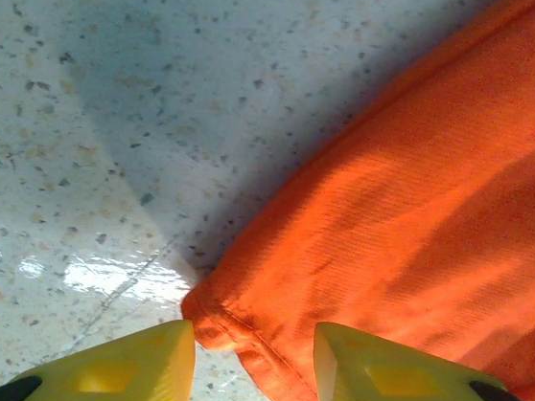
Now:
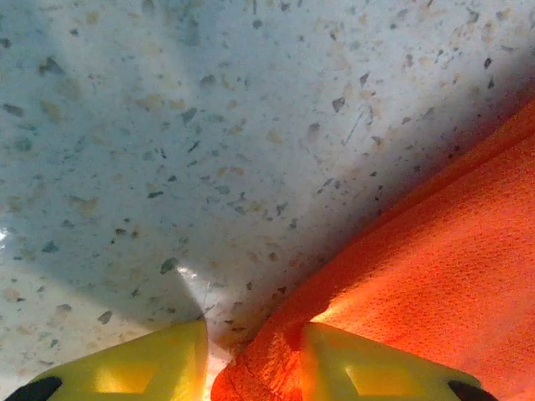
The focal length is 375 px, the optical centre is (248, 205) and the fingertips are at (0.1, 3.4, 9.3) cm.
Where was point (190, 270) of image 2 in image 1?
[162, 203]
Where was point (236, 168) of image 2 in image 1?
[190, 128]
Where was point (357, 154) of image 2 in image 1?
[275, 119]
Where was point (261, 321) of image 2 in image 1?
[217, 249]
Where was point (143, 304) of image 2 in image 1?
[128, 230]
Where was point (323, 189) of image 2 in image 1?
[253, 144]
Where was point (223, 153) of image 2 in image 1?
[181, 117]
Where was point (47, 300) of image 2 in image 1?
[60, 222]
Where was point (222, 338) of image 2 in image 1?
[188, 260]
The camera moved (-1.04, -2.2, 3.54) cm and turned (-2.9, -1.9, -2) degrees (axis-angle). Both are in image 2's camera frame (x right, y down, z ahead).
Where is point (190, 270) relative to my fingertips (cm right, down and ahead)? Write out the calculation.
Match in image 1: (162, 203)
Lens distortion: small
With the camera's turn undone = (162, 203) rotated by (2.9, 1.9, 2) degrees = (175, 181)
Shift in y = 181 - 270 = -89 px
Pixels from centre = 181 - 205 = -24 px
Depth = (focal length * move down - pixels from centre * move ahead) / shift = (375 * (-2.2) - (-24) * 3.54) / (-89) = (-825 - (-84.96)) / (-89) = -740.04 / (-89) = 8.3 cm
Right of the camera = (x - centre x) * depth / focal length = (190 - 248) * 8.3 / 375 = -1.3 cm
Down from the camera = (y - centre y) * depth / focal length = (270 - 205) * 8.3 / 375 = 1.4 cm
From the fingertips = (right, down, depth) - fingertips = (-1.3, 1.4, 8.3) - (0.1, 3.4, 9.3) = (-1.4, -2.0, -1.0) cm
Between the fingers? no
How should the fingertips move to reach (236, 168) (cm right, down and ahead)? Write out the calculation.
Match in image 1: (190, 128)
Lens distortion: small
With the camera's turn undone = (190, 128) rotated by (2.9, 1.9, 2) degrees = (205, 107)
Shift in y = 107 - 168 = -61 px
Pixels from centre = 107 - 205 = -98 px
Depth = (focal length * move down - pixels from centre * move ahead) / shift = (375 * (-2.2) - (-98) * 3.54) / (-61) = (-825 - (-346.92)) / (-61) = -478.08 / (-61) = 7.8 cm
Right of the camera = (x - centre x) * depth / focal length = (236 - 248) * 7.8 / 375 = -0.2 cm
Down from the camera = (y - centre y) * depth / focal length = (168 - 205) * 7.8 / 375 = -0.8 cm
From the fingertips = (right, down, depth) - fingertips = (-0.2, -0.8, 7.8) - (0.1, 3.4, 9.3) = (-0.3, -4.2, -1.5) cm
Between the fingers? no
